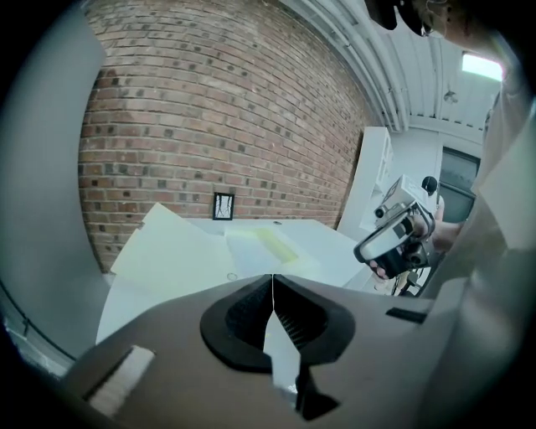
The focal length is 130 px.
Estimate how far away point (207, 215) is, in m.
0.66
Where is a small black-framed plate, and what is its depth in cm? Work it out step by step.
Position in the image: (224, 204)
Edges: (212, 205), (232, 207)
Size in the image = √((232 − 212)² + (207 − 205)²) = 20 px
Real size ≈ 11.0 cm
Depth = focal length × real size / size in the image = 130 × 11.0 / 20 = 71.5 cm
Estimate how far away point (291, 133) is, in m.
0.76
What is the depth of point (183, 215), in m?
0.59
